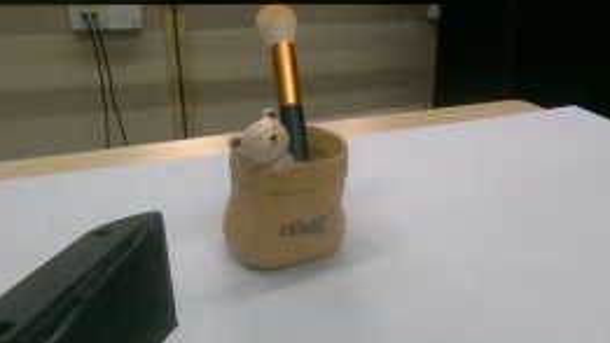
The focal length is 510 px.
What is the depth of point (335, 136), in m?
0.356
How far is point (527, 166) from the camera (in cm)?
52.5
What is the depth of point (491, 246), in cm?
38.7
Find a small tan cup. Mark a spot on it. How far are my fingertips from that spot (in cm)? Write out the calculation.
Where the fingertips would meet: pixel (405, 230), depth ≈ 11.4 cm
Small tan cup: pixel (283, 213), depth ≈ 31.9 cm
Ahead = object depth - fingertip depth = 31.9 - 11.4 = 20.5 cm
Right of the fingertips ≈ -5.9 cm
Down from the fingertips ≈ 0.3 cm
Straight-line distance = sqrt(ahead^2 + right^2 + down^2) = sqrt(20.5^2 + (-5.9)^2 + 0.3^2) = 21.3 cm
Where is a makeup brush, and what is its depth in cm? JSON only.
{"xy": [274, 17], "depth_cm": 35.4}
